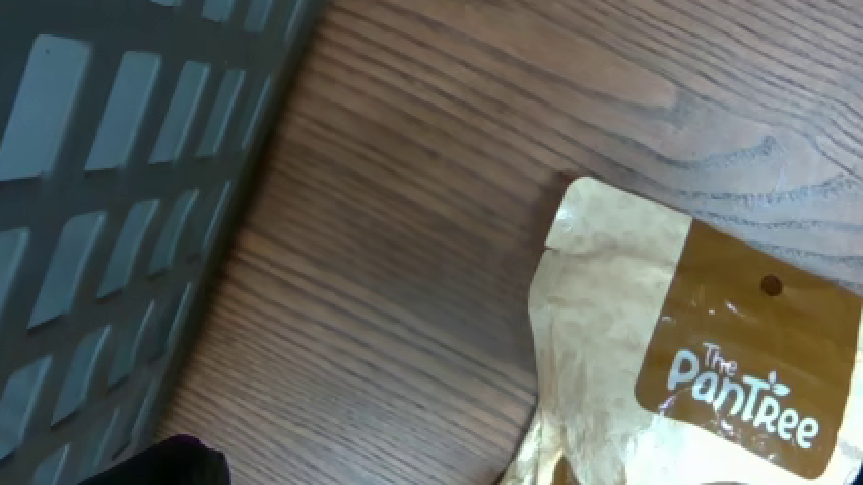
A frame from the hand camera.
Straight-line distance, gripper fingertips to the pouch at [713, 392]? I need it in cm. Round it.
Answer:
13 centimetres
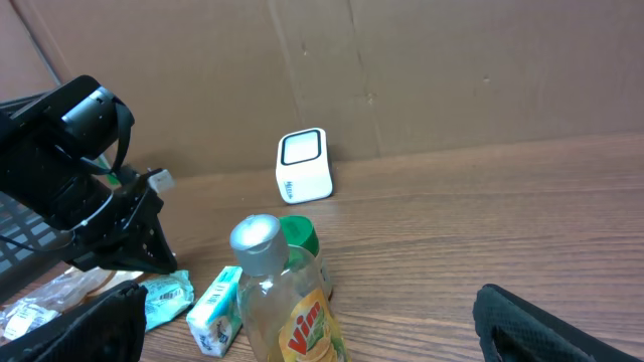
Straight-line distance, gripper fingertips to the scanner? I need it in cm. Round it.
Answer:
44 centimetres
